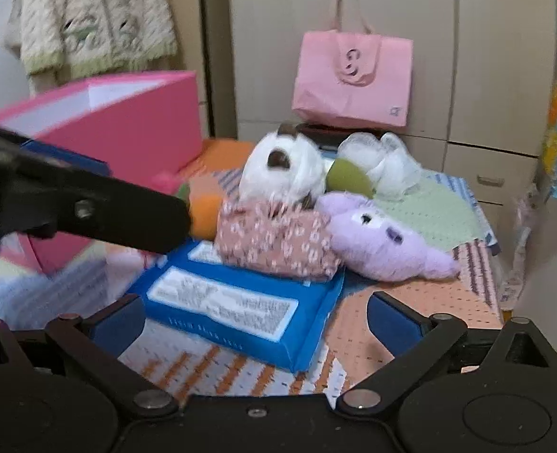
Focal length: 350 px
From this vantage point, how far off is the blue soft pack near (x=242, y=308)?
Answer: 19.5 centimeters or so.
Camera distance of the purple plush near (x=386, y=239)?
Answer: Approximately 22.7 centimeters.
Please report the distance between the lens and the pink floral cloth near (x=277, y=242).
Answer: Roughly 20.9 centimeters.
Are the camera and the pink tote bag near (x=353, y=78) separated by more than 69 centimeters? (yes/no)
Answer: Yes.
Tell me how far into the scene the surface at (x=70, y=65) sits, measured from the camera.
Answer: Roughly 84.1 centimeters from the viewpoint.
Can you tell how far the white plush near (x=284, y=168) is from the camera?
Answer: It's roughly 28.1 centimeters from the lens.
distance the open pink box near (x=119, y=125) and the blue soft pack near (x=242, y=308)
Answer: Roughly 20.5 centimeters in a straight line.
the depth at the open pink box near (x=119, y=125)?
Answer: 28.6 centimeters, roughly.
